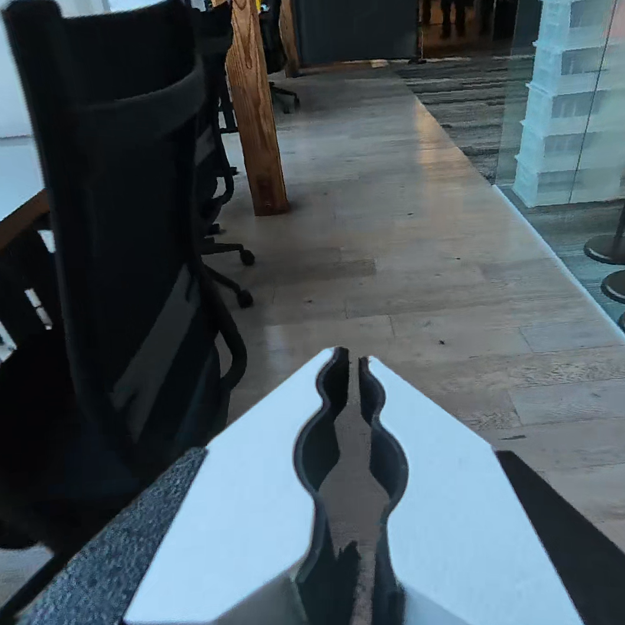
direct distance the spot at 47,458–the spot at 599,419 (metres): 1.37
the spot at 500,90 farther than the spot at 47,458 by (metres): 4.61
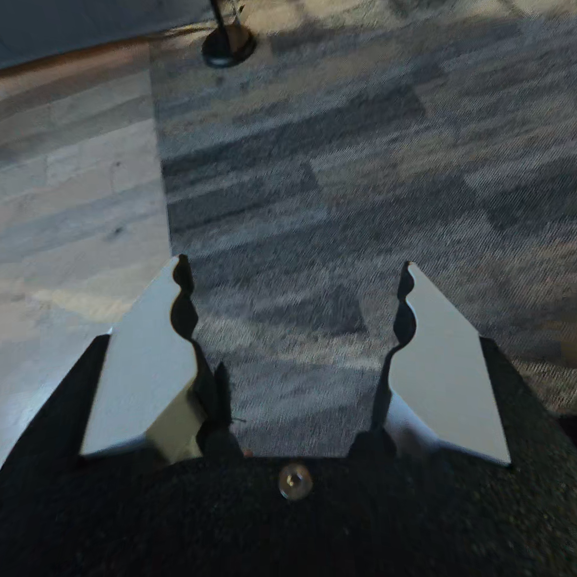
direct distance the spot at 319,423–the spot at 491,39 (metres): 1.52
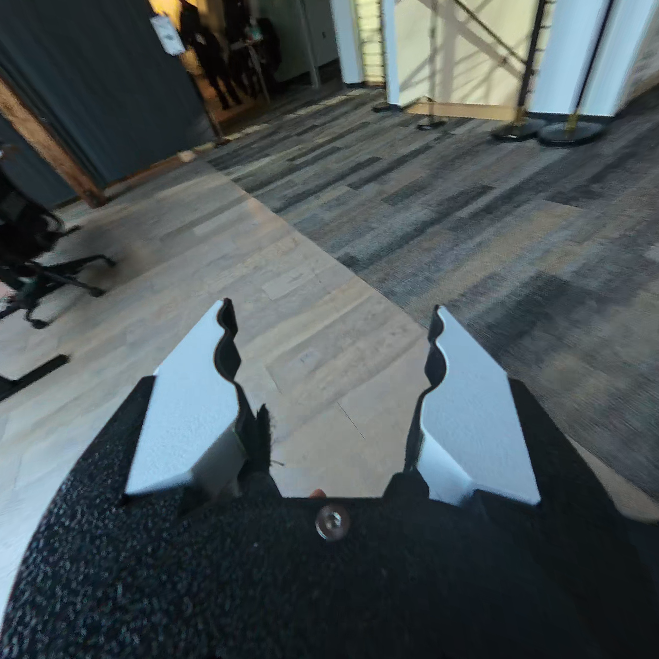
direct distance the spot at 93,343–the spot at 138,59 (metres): 3.72
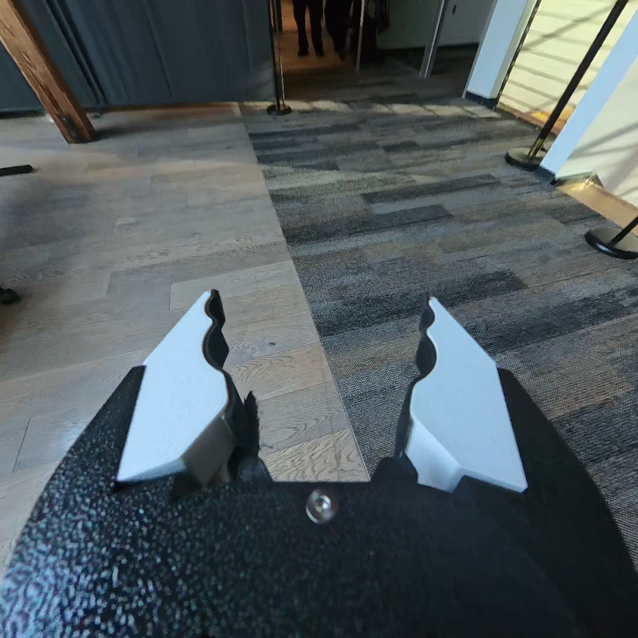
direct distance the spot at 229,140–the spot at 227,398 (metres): 2.80
